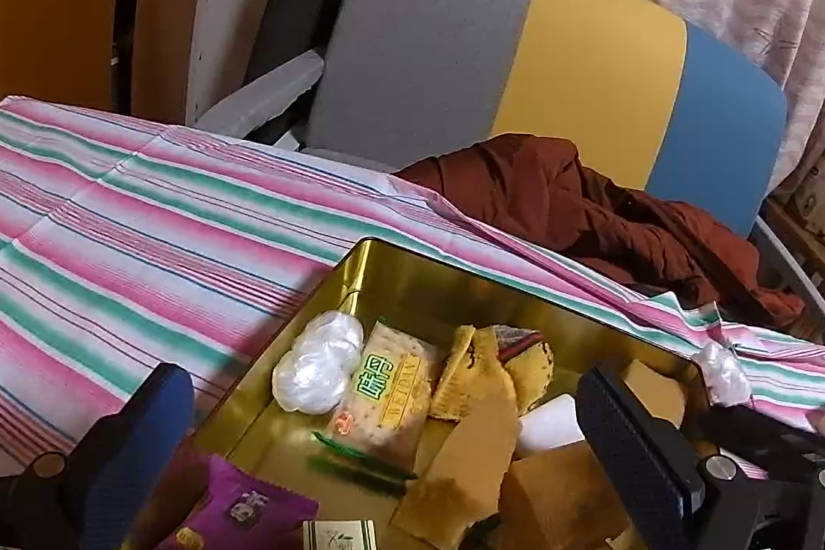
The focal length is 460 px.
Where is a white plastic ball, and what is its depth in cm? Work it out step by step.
Position in the image: (316, 370)
Endpoints: (290, 349), (350, 378)
Size in the image = sqrt((350 - 290)^2 + (378 - 349)^2) = 67 px
Actual size ≈ 3.7 cm
Distance = focal length * actual size / size in the image = 460 * 3.7 / 67 = 25.4 cm
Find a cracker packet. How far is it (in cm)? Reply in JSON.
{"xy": [390, 400], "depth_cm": 24.6}
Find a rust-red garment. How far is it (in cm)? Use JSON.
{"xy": [596, 224], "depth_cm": 53.4}
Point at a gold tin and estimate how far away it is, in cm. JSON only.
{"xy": [379, 258], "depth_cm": 32.6}
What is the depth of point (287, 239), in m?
0.38
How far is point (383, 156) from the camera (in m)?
0.97
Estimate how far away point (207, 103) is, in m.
1.33
